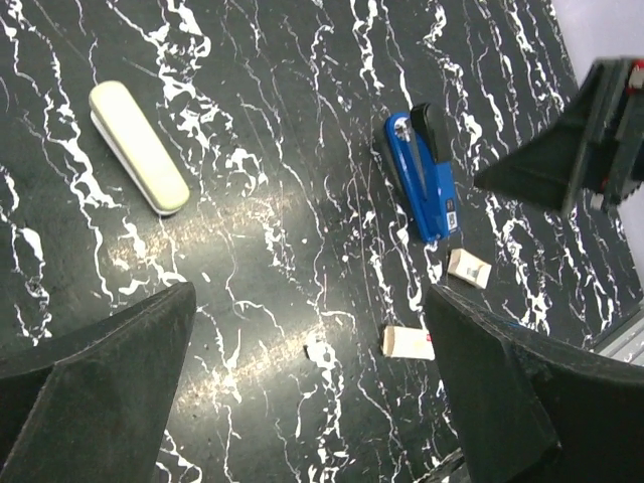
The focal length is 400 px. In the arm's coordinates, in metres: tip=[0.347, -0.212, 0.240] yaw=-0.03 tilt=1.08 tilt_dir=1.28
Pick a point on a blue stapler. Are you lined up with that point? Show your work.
Blue stapler: at (422, 173)
Spot straight below the gripper: (200, 297)
Error right in the image ≈ 0.227 m
Error up in the image ≈ 0.139 m
Image right, in the arm's axes = (cos(yaw), sin(yaw)) = (cos(-0.03), sin(-0.03)) = (1.000, -0.030)
Image up, in the arm's axes = (-sin(yaw), cos(yaw)) = (0.030, 1.000)
Move = error right × image right + error up × image up = 0.227 × (1.000, -0.030) + 0.139 × (0.030, 1.000) = (0.231, 0.132) m
Goal = tip + move = (0.347, -0.212) + (0.231, 0.132) = (0.578, -0.080) m
Length of the move = √(0.231² + 0.132²) = 0.266 m
Lined up (within 0.02 m)? 0.266 ≥ 0.02, so no
